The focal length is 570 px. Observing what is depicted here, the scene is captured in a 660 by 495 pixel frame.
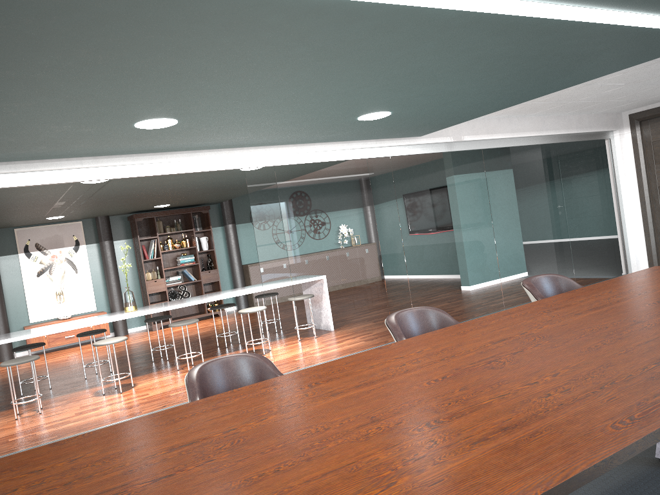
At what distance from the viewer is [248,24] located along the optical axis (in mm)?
2027

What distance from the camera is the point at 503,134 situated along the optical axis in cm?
631

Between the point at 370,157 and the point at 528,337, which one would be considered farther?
the point at 370,157

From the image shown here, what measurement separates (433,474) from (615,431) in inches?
17.8

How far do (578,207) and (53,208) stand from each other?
6544 millimetres

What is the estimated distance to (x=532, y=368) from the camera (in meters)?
1.92

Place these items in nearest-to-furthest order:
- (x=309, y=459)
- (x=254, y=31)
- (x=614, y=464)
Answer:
1. (x=614, y=464)
2. (x=309, y=459)
3. (x=254, y=31)

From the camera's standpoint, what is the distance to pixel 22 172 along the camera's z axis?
394 centimetres

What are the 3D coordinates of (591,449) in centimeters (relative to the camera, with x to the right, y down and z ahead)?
(58, 45, 126)

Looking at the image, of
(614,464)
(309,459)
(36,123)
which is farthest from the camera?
(36,123)

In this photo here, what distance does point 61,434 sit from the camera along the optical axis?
4434 millimetres

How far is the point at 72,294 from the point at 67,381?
10.9ft

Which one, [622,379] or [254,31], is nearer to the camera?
[622,379]

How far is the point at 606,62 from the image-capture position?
140 inches

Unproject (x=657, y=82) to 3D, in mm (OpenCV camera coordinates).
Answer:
(3183, -1602, 5561)

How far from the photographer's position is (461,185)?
6074mm

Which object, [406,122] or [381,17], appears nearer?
[381,17]

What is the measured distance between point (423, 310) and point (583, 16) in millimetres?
1638

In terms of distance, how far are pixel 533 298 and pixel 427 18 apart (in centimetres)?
197

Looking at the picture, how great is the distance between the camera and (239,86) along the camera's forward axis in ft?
9.24

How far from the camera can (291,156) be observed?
16.5ft

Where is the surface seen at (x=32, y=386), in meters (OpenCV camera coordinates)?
(-3.38, 1.58, 6.49)

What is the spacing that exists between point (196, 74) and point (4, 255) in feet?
26.0
